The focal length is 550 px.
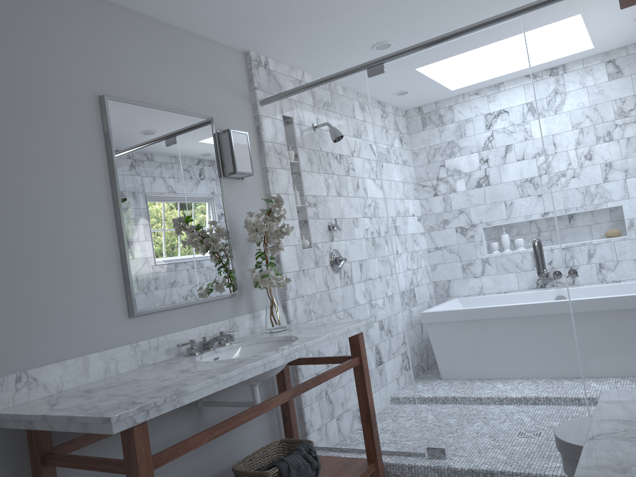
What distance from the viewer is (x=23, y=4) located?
7.16 ft

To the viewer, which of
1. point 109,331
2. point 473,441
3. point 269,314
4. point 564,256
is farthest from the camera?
point 564,256

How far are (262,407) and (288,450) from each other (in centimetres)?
75

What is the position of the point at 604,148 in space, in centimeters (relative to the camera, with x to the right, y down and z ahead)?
(334, -105, 643)

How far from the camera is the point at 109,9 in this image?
2.54 m

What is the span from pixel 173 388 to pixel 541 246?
3421 mm

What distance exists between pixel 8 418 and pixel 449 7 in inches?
116

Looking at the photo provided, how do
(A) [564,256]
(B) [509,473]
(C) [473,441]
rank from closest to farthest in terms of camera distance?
(B) [509,473], (C) [473,441], (A) [564,256]

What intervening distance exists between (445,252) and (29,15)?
5.55 metres

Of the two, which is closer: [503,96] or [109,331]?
[109,331]

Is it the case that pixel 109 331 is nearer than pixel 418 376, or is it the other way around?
pixel 109 331

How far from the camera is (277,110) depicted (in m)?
7.31

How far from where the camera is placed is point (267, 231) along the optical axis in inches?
112

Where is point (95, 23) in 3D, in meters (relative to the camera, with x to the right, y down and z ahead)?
(-0.99, -0.96, 2.47)

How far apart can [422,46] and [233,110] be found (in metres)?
1.12

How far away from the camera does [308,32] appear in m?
3.23

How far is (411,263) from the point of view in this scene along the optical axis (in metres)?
6.74

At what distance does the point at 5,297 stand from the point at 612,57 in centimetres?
724

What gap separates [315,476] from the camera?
248 cm

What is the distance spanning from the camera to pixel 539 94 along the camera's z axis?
7.04 m

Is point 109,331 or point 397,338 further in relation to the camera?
point 397,338

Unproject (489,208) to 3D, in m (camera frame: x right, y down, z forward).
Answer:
(2.11, -0.36, 6.75)

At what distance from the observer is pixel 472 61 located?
7.52 meters
